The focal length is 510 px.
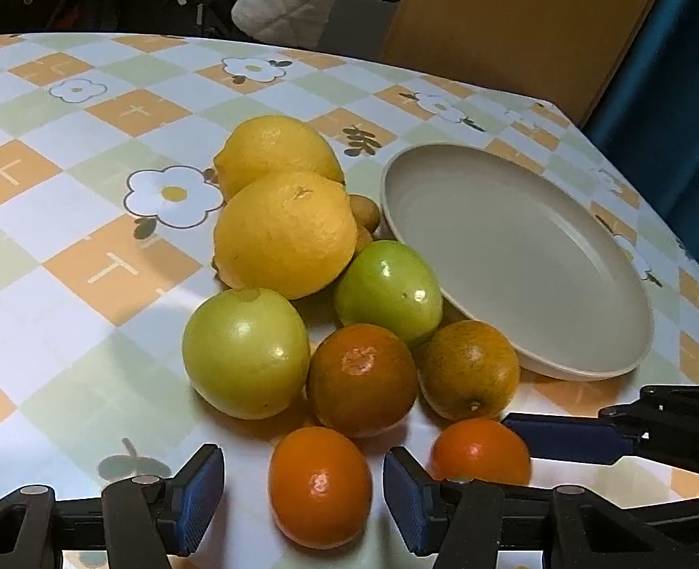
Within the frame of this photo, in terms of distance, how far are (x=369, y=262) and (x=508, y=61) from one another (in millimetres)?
577

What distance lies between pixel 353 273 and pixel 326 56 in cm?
35.3

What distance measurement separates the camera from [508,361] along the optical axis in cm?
20.5

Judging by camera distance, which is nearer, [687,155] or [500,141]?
[500,141]

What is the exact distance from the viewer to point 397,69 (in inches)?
20.41

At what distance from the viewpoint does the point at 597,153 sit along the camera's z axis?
0.556 metres

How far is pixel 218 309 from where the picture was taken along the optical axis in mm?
170

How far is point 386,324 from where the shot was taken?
21.0 centimetres

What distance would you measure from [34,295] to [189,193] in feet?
0.348

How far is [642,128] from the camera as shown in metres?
0.619

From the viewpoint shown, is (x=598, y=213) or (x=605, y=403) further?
(x=598, y=213)

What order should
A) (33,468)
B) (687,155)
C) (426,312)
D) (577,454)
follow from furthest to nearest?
(687,155) → (426,312) → (577,454) → (33,468)

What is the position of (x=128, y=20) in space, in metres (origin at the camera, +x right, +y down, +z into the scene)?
(-0.502, -0.645, 1.014)

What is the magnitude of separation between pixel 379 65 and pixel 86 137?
1.091ft

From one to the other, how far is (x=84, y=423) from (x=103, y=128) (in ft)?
0.683

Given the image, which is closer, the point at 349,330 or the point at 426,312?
the point at 349,330

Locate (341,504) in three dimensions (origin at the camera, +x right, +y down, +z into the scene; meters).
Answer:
(-0.002, 0.067, 0.147)

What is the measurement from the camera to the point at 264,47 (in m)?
0.459

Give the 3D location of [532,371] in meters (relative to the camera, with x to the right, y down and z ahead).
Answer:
(0.099, 0.045, 0.258)

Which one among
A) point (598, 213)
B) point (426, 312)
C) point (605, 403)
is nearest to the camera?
point (426, 312)

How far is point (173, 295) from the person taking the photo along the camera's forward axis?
0.218 m

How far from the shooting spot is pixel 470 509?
0.089m

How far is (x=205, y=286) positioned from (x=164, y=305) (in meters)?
0.023
